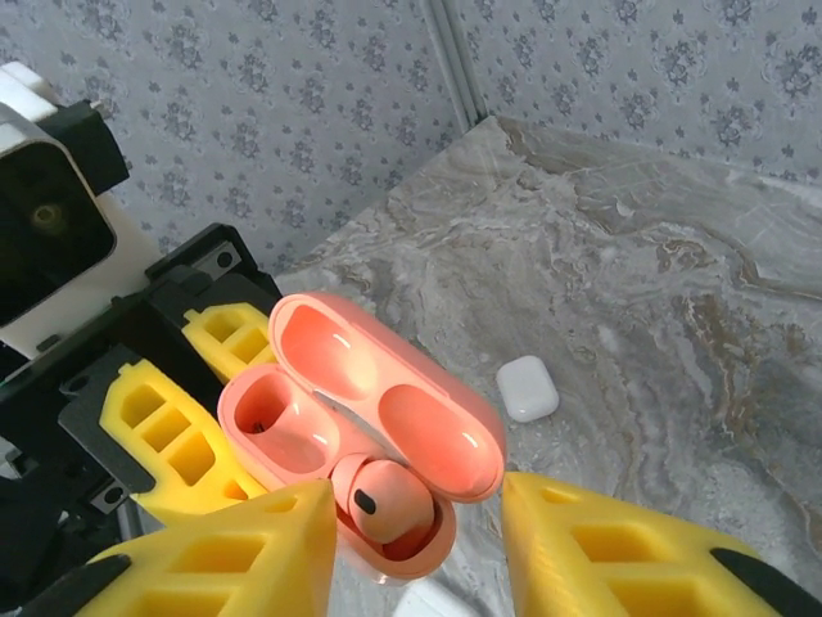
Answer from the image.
<question>Quick check: width of the coral earbud?</question>
<answer>Around 1.5 centimetres across.</answer>
<question>How long is the coral earbud in actual size?</question>
<answer>Best guess, 2.3 centimetres.</answer>
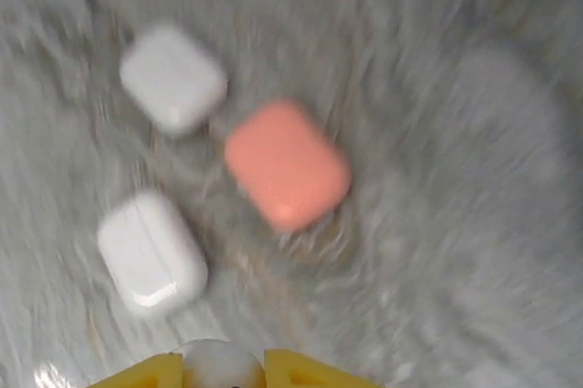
<question>Quick check: width of the white case @ [154, 260]?</question>
<answer>Around 4.3 centimetres across.</answer>
